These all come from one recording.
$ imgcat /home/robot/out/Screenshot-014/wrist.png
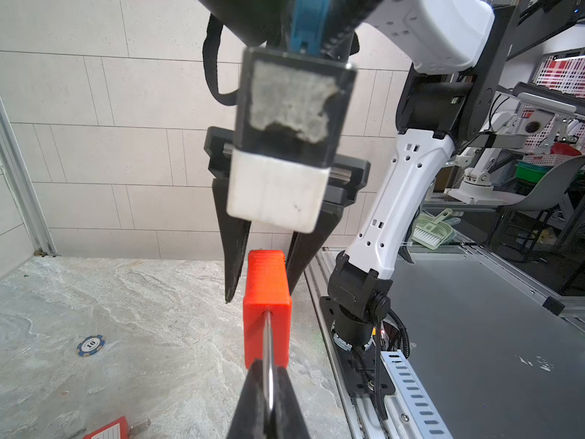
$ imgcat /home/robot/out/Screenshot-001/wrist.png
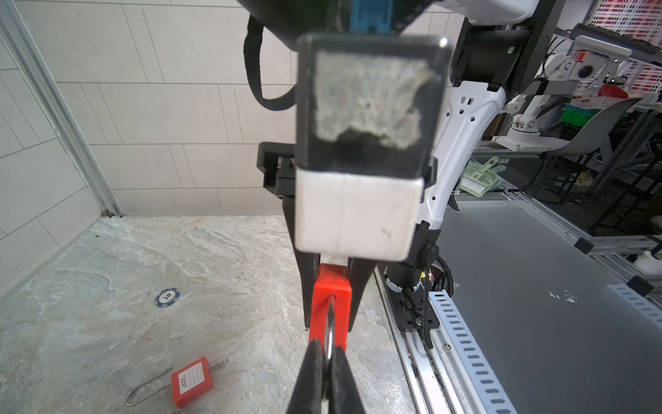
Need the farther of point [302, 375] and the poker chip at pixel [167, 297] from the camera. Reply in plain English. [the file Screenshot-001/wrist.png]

Comparing point [302, 375] with the poker chip at pixel [167, 297], the object at greater depth is the poker chip at pixel [167, 297].

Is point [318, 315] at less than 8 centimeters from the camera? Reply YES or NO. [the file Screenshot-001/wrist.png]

NO.

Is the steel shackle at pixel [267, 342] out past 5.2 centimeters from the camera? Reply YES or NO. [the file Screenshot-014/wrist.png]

YES.

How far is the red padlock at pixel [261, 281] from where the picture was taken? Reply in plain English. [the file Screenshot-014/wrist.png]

Looking through the camera, the red padlock at pixel [261, 281] is about 11.3 centimeters away.

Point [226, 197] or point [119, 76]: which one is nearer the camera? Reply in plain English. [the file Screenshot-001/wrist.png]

Weighing point [226, 197] against point [119, 76] for camera distance, the nearer is point [119, 76].

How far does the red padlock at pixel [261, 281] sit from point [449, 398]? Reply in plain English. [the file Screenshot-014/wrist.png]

Point [449, 398] and the red padlock at pixel [261, 281] sit about 43.4 centimeters from each other.

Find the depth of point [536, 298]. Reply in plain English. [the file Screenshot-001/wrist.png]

From where the picture was taken, point [536, 298] is about 45.0 centimeters away.

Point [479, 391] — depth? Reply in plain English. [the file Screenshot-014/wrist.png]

The distance between the lens and point [479, 391] is 40.7 centimeters.

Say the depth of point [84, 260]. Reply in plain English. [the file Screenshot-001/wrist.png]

The depth of point [84, 260] is 51.7 centimeters.

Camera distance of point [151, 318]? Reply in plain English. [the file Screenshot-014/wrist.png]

Point [151, 318] is at a depth of 44.5 centimeters.

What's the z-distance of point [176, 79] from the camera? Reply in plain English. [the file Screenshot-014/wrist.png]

Looking through the camera, point [176, 79] is about 53.9 centimeters away.

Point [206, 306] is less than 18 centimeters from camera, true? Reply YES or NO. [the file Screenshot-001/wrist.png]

NO.

